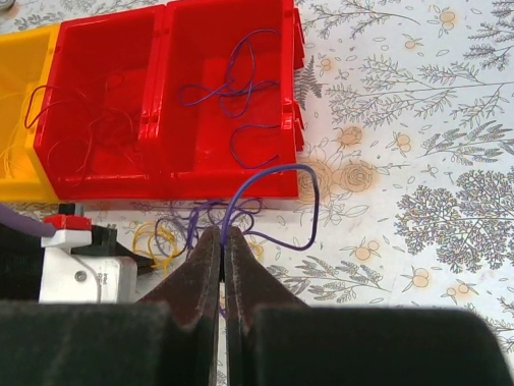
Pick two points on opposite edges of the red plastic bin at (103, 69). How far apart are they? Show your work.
Real span ≈ 18.2 cm
Edges: (91, 199), (103, 15)
Span in the image = sqrt((103 - 91)^2 + (199 - 15)^2) = 184 px
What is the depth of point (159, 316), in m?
0.036
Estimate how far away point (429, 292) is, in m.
0.308
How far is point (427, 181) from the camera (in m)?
0.333
